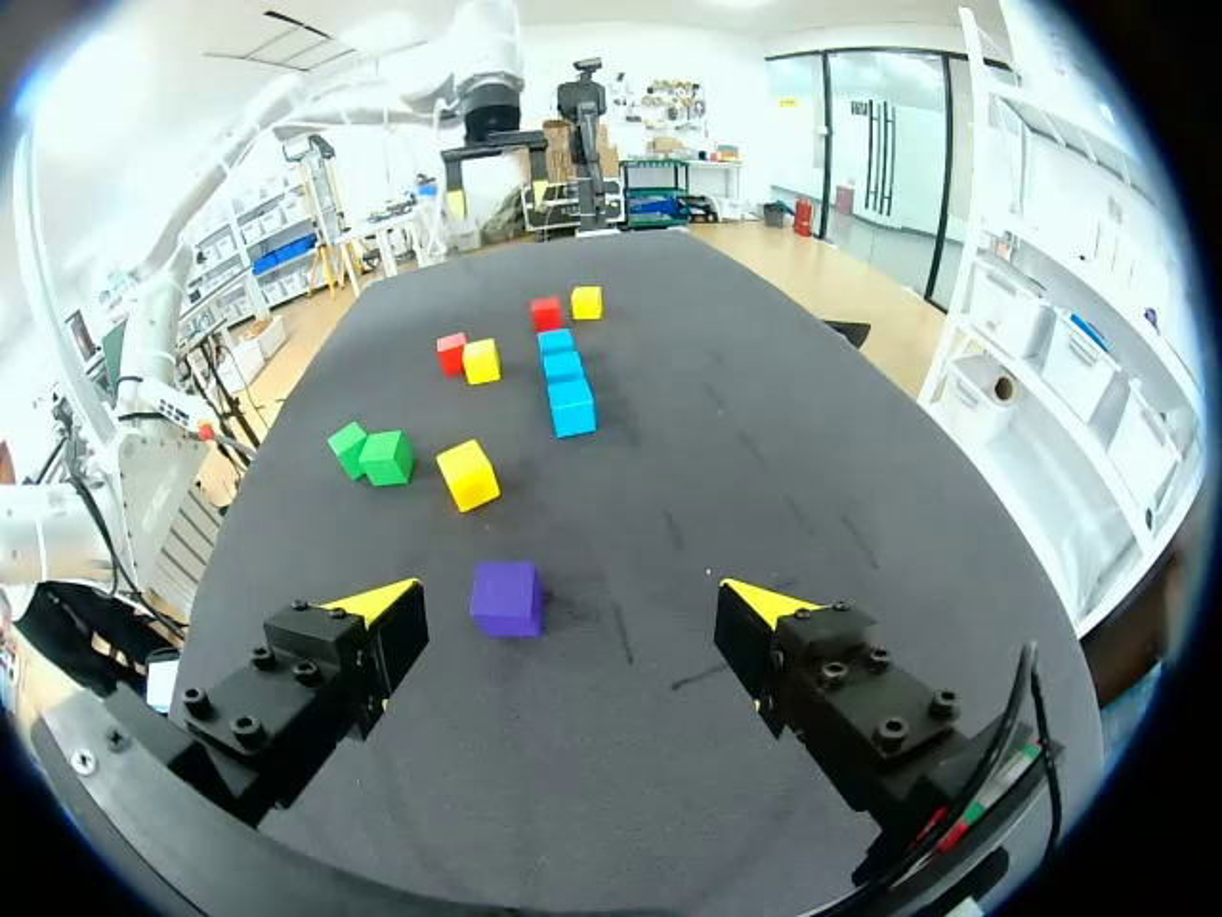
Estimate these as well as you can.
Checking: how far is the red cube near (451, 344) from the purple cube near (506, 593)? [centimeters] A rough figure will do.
28 cm or so.
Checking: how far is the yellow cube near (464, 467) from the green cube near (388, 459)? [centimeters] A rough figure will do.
7 cm or so.
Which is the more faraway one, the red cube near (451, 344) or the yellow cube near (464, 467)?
I think the red cube.
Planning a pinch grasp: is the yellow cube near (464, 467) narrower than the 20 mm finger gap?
No
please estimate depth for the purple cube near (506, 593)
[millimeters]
181 mm.
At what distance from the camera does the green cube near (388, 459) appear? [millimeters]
Looks like 264 mm.
